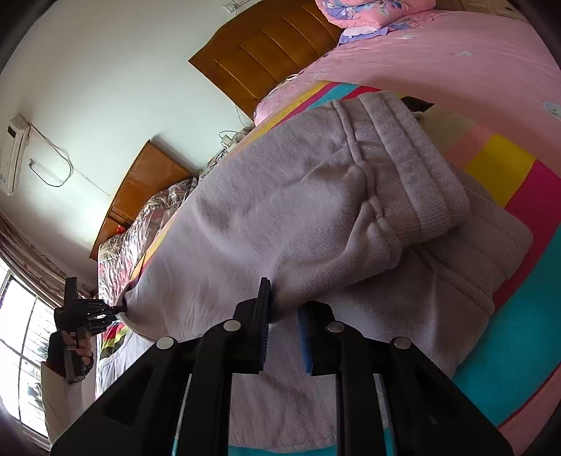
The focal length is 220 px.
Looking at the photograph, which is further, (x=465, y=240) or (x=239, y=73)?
(x=239, y=73)

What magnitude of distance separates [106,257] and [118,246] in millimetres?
169

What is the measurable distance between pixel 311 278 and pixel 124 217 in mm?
1975

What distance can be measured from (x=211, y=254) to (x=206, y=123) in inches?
56.82

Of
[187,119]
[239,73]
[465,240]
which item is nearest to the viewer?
[465,240]

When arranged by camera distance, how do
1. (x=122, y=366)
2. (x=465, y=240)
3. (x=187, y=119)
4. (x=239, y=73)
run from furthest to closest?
(x=187, y=119) > (x=239, y=73) > (x=122, y=366) > (x=465, y=240)

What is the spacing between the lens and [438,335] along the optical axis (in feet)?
0.257

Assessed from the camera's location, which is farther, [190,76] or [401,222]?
[190,76]

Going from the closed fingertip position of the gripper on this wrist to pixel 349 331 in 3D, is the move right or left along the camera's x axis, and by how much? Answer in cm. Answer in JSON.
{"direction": "right", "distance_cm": 2.3}

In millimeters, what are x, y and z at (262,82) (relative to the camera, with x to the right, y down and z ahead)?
(-123, -906, 1089)

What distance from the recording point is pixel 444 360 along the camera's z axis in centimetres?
6.9

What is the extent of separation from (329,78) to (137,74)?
129.0cm

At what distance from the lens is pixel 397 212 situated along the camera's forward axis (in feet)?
0.326

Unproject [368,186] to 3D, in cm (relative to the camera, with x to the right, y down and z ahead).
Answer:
(4.8, -2.6, 11.4)

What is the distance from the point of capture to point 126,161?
1285 mm

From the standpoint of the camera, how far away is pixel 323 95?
1.050 feet

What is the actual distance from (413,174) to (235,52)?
54.87 inches

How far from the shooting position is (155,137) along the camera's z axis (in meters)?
1.264

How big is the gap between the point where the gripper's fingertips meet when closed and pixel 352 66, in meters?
0.848

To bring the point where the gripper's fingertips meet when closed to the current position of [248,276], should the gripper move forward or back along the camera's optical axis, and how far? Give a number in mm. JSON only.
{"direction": "forward", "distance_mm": 31}

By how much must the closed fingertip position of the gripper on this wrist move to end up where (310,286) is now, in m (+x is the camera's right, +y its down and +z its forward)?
(0.011, -0.012, -0.035)

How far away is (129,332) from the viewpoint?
13.27 inches

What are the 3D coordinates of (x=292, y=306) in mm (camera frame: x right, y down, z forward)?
(5, 34, 96)

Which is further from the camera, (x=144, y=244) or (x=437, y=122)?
(x=144, y=244)

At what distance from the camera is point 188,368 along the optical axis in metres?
0.061

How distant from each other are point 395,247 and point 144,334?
0.321m

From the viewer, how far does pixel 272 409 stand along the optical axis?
105mm
